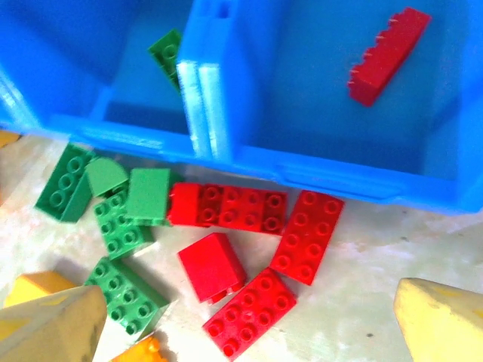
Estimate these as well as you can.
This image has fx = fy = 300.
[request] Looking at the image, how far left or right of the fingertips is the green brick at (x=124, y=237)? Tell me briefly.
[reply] Best guess: 4 inches left.
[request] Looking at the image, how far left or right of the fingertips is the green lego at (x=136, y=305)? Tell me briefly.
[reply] Best guess: 3 inches left.
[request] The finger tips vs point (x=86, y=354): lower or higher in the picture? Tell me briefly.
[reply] In the picture, the finger tips appear higher than point (x=86, y=354).
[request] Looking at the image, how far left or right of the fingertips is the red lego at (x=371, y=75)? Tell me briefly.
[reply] Best guess: 3 inches right.
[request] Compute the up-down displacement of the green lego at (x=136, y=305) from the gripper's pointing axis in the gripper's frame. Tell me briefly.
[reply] Approximately 4 inches down.
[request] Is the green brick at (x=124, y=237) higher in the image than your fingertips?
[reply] Yes.
